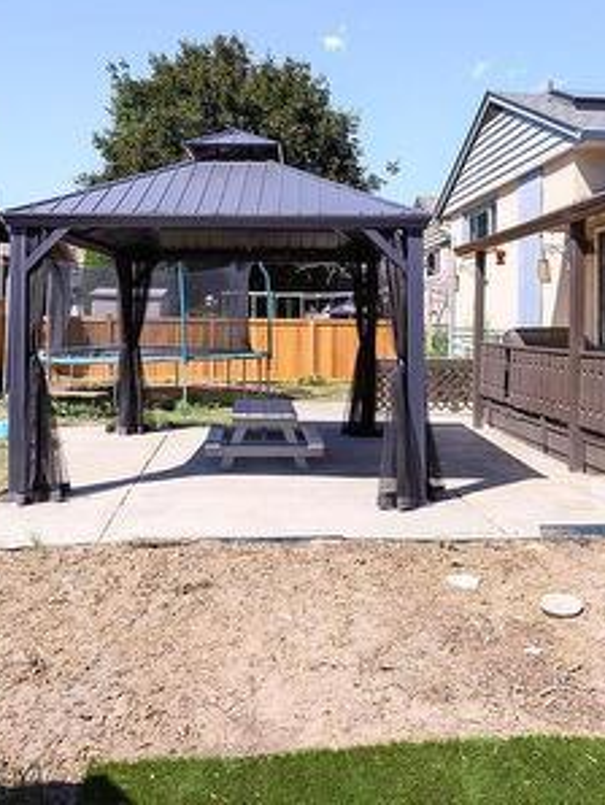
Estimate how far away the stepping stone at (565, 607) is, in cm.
458.2
